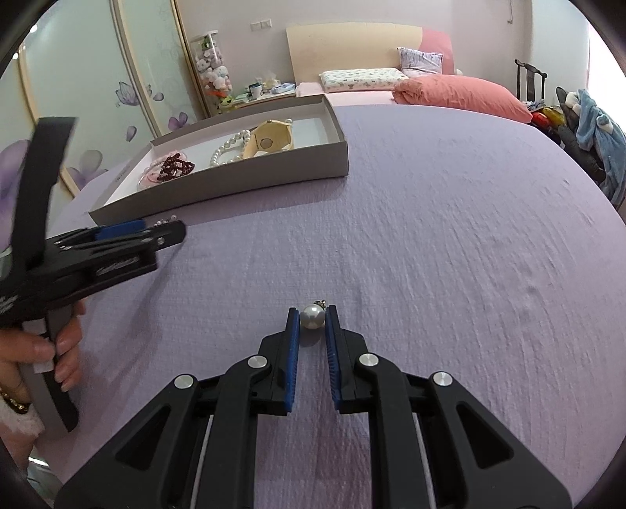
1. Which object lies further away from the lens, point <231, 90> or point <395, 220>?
point <231, 90>
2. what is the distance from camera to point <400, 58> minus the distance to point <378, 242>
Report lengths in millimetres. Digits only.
1338
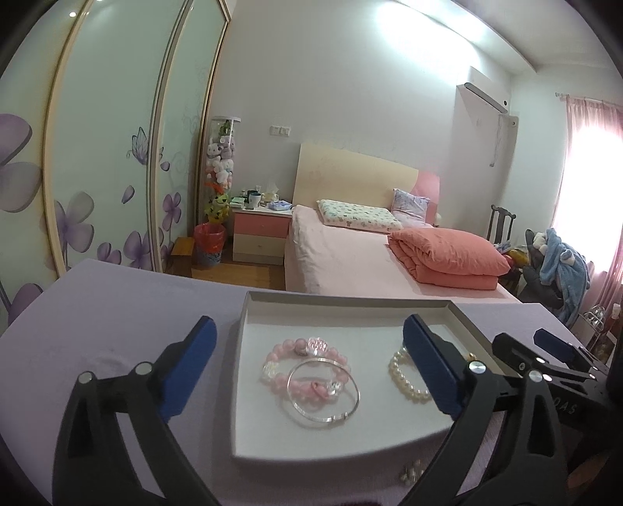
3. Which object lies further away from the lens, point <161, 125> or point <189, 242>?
point <189, 242>
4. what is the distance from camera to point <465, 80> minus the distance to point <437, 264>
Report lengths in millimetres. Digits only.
622
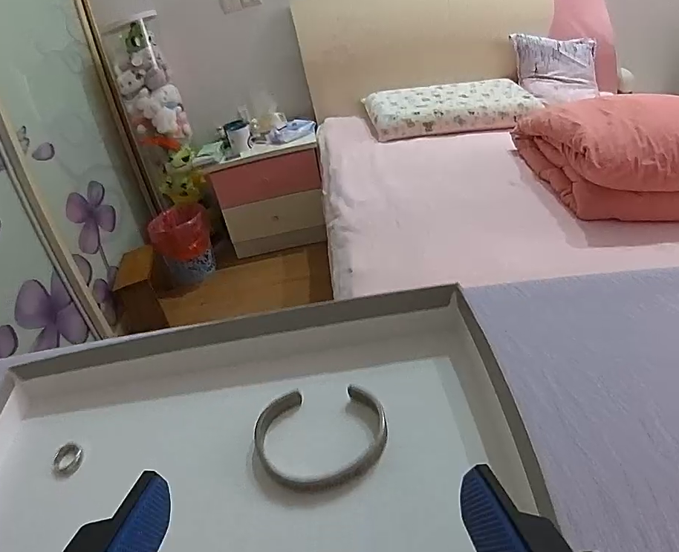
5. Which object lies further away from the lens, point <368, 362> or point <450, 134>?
point <450, 134>
